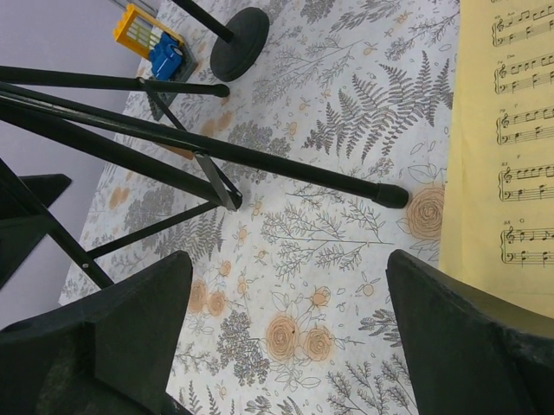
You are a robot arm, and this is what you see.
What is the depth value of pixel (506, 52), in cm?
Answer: 27.0 cm
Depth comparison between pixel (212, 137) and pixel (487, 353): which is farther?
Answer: pixel (212, 137)
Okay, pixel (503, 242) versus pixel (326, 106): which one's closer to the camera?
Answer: pixel (503, 242)
